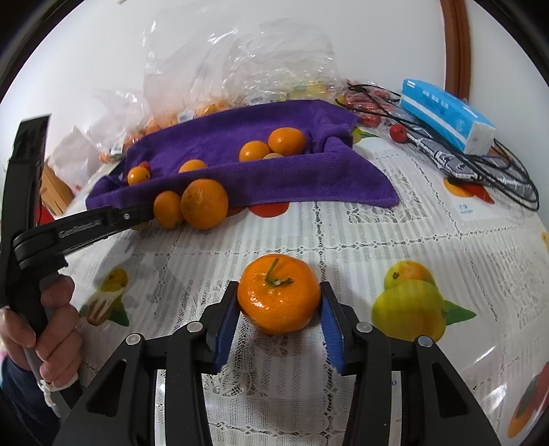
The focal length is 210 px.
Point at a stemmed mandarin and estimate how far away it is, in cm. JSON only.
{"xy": [279, 297], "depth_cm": 9.3}
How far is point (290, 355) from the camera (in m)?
0.10
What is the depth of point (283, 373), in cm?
9.3
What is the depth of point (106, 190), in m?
0.23
